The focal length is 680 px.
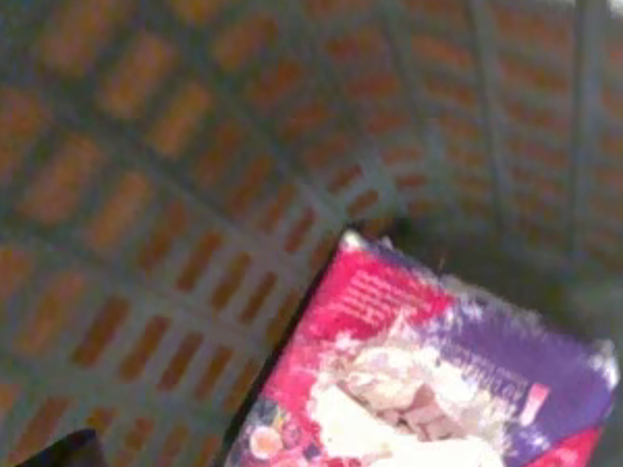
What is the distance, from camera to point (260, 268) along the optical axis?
28.7cm

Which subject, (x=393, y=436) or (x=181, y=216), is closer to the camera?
(x=181, y=216)

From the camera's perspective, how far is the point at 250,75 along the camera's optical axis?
23.7 centimetres

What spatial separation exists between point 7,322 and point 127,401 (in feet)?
0.210

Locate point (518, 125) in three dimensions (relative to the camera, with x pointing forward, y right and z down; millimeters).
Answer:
(242, 77, -40)

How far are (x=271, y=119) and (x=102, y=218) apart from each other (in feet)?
0.236

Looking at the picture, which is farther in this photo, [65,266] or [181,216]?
[181,216]

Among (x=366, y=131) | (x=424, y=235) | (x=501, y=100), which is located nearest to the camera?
(x=501, y=100)

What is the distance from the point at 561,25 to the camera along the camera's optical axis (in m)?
0.187

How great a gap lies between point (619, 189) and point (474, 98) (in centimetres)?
6.5

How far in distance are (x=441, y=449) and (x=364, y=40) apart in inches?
6.32

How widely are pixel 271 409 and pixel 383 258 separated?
82 mm

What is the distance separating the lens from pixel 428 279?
0.296 metres

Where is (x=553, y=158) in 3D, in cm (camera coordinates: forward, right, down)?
(24.7, 9.2, -2.9)

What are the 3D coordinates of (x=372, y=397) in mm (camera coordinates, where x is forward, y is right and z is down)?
(282, 26, 69)

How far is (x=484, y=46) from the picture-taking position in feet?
0.703

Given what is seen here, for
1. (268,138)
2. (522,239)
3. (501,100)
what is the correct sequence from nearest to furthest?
(501,100) → (268,138) → (522,239)

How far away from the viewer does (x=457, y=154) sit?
0.284 meters

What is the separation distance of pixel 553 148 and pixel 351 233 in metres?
0.109

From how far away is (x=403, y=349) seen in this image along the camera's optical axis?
28.6 centimetres

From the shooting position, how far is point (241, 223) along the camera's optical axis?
26.7 centimetres

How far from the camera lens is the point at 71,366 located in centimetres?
23.0

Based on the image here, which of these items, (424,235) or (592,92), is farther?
(424,235)
